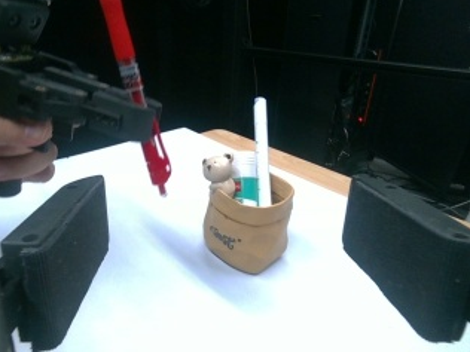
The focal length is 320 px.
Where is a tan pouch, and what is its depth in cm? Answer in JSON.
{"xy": [246, 229], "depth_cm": 28.4}
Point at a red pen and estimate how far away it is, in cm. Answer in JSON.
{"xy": [158, 162], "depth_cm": 22.2}
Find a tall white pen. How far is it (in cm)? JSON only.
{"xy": [262, 131], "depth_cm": 32.3}
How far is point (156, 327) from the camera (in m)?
0.254
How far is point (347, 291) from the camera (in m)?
0.288
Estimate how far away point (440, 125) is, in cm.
153.4
